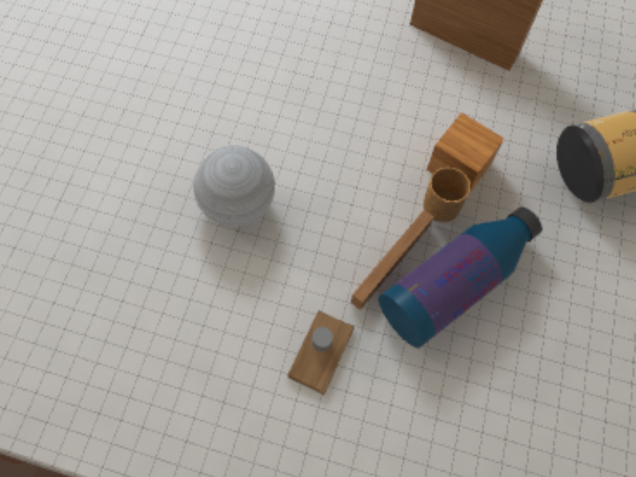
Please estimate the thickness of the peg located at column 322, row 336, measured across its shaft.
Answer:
1.7 cm
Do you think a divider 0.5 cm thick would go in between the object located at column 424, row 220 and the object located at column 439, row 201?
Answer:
yes
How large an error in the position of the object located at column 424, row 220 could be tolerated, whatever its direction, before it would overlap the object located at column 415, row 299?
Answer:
0.9 cm
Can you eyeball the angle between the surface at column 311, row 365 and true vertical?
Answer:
90 deg
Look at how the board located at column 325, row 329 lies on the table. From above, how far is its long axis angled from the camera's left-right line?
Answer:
66 deg
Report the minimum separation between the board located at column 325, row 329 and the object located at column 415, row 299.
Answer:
2.8 cm
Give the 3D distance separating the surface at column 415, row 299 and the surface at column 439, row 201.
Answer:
10.5 cm
